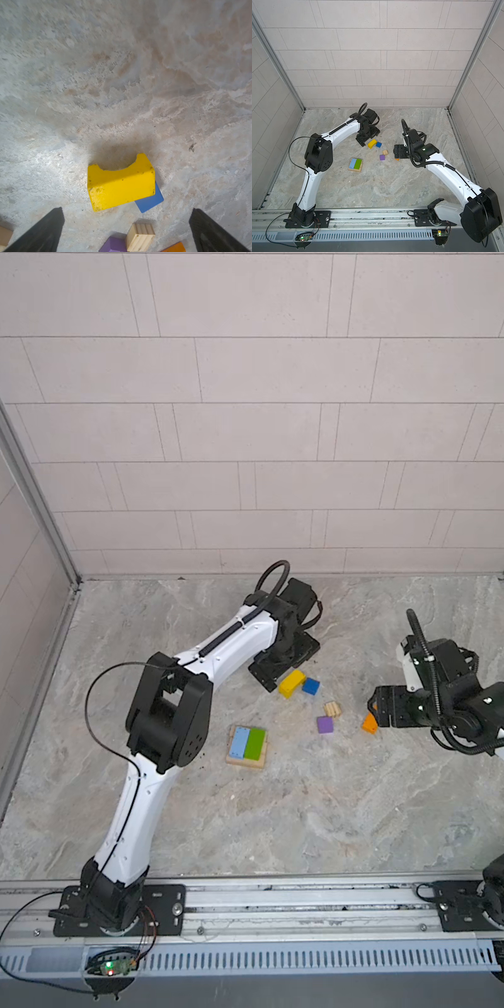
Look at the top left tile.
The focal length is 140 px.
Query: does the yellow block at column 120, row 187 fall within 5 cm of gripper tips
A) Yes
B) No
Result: A
